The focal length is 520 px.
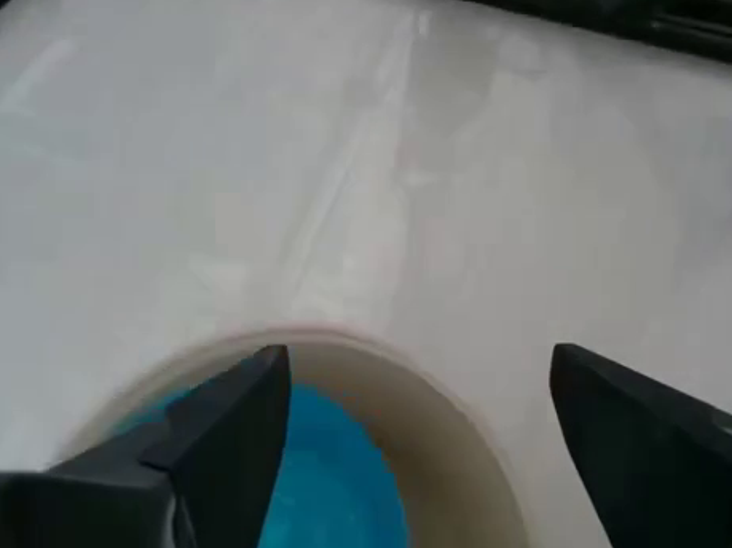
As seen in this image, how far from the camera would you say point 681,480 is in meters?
0.067

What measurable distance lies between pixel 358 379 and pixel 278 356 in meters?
0.095

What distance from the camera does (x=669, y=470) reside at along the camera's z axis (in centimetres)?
6.9

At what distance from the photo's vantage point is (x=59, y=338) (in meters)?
0.313

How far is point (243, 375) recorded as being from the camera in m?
0.090

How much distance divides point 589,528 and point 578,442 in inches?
8.27

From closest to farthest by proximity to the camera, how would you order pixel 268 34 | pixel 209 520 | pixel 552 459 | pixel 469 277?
pixel 209 520
pixel 552 459
pixel 469 277
pixel 268 34

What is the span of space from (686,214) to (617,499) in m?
0.347

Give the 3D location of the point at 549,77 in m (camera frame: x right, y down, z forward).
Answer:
(0.156, -0.167, 0.436)

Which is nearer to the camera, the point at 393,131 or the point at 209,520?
the point at 209,520

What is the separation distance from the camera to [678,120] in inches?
16.20

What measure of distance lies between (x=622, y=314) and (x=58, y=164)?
40.8 centimetres

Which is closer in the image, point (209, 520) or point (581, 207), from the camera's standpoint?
point (209, 520)

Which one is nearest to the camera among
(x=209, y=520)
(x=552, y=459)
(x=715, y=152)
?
(x=209, y=520)

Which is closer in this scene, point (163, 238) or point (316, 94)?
point (163, 238)

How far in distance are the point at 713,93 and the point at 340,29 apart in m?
0.324

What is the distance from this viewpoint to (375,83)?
428mm

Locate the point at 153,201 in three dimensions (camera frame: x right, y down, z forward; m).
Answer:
(-0.149, -0.051, 0.366)

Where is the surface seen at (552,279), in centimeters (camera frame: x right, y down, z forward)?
(12.2, 0.4, 33.4)

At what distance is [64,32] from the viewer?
46.1cm

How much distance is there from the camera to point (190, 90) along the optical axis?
1.388ft

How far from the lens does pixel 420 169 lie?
15.06 inches

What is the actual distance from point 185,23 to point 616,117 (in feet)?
1.252
